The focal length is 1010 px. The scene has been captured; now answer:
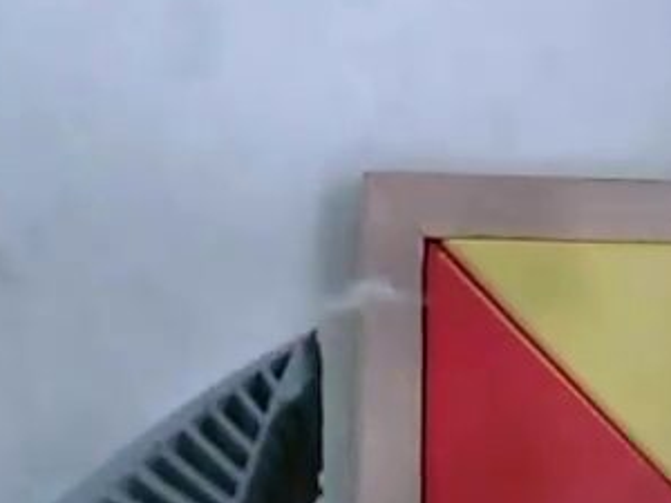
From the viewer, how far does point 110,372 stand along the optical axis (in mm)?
156

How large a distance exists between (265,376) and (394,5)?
7.1 centimetres

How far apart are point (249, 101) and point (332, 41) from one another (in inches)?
0.64

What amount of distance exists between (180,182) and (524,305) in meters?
0.056

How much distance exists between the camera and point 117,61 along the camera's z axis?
0.158m

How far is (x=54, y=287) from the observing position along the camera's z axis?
156 millimetres

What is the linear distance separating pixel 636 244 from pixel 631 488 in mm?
36

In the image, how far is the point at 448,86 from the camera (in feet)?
0.524

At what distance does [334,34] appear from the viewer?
0.159m

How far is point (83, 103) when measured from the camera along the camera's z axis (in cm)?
15.7

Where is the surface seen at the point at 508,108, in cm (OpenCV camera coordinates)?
(2.8, -2.3, 16.0)

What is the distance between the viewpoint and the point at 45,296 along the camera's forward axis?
0.156 m

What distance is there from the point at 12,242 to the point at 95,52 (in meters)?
0.032

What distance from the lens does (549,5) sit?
16.1 cm

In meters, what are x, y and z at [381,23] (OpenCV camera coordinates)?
(0.007, -0.036, 0.160)

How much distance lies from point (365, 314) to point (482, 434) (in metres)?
0.025

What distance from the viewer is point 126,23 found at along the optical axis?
15.8 centimetres

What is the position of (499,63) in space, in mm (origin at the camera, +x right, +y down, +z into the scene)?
(26, -30, 160)
